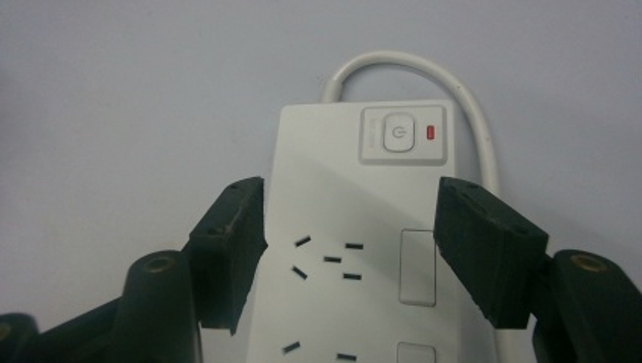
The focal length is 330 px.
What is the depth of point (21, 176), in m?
0.247
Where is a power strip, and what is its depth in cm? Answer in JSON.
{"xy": [341, 204], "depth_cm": 14.7}
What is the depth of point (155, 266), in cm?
6.5
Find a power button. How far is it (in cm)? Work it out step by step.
Pixel: (398, 135)
Endpoints: (383, 132), (414, 132)
Apparent size = 414 − 383 = 31 px
Physical size ≈ 1.3 cm
Distance = focal length × physical size ÷ apparent size = 330 × 1.3 ÷ 31 = 13.8 cm
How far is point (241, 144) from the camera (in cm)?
20.1
